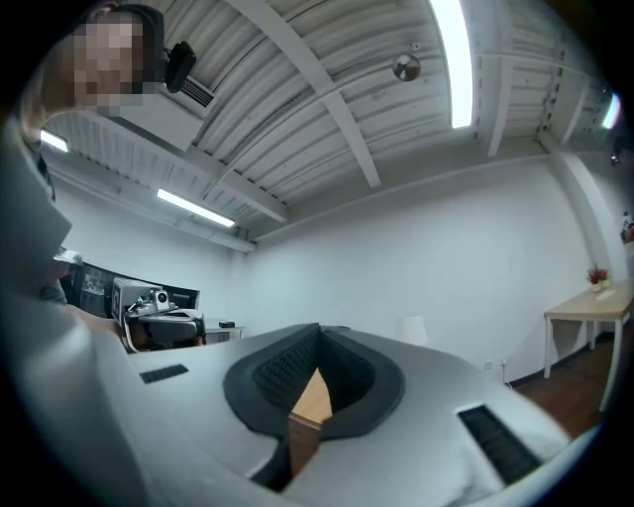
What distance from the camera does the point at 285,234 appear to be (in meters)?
2.64

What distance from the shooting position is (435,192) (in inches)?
56.41

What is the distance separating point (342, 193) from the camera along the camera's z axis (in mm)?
2032

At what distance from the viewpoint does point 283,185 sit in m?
2.12

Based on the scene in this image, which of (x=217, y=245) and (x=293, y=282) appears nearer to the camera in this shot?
(x=293, y=282)

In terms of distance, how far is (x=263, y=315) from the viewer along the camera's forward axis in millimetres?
2468

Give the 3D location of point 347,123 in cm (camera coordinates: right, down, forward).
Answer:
(25.7, -105.4, 102.1)

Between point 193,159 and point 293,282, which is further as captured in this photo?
point 293,282

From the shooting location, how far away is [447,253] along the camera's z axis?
49.22 inches

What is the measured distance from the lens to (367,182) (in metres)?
1.85

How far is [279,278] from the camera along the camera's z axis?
8.027 ft

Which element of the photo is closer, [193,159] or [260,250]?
[193,159]

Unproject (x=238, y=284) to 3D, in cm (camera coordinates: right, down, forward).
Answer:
(-167.5, 74.9, 297.8)

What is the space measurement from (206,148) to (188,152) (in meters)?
0.23

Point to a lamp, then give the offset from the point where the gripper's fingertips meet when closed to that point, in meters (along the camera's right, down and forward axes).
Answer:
[410, 330], offset (0.528, 0.392, 0.588)

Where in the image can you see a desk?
[313,398]

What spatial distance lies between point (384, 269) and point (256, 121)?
2.09 metres

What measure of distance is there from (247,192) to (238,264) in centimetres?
179.5

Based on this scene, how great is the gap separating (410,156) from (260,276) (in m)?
3.08
